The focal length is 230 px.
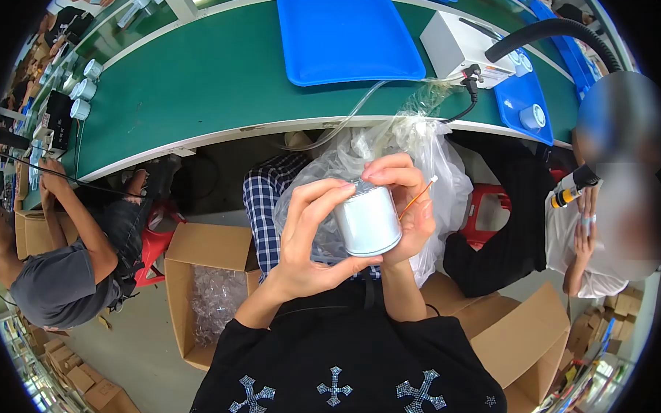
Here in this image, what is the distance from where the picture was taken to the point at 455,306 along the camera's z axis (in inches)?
29.51

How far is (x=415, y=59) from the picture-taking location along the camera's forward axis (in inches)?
13.45

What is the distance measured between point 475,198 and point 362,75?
3.365 ft

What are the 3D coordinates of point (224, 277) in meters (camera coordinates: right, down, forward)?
(-0.491, 0.325, 0.924)

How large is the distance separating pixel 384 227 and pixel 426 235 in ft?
0.123

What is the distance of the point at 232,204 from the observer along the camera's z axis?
3.445ft

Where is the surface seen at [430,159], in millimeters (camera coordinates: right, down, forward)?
(199, -95, 413)

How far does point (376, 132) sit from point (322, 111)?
112 millimetres

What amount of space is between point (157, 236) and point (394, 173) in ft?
2.918

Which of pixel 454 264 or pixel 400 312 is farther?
pixel 454 264

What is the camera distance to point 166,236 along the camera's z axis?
714 mm

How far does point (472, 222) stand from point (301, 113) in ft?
3.474

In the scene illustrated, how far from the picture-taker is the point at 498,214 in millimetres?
1148

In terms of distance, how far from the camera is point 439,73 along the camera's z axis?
359mm

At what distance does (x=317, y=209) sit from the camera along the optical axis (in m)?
0.170

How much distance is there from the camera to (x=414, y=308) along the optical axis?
0.310 metres

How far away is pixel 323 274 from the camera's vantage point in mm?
204

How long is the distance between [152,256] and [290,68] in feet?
2.683

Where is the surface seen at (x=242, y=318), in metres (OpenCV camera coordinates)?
(-0.142, 0.181, 0.312)
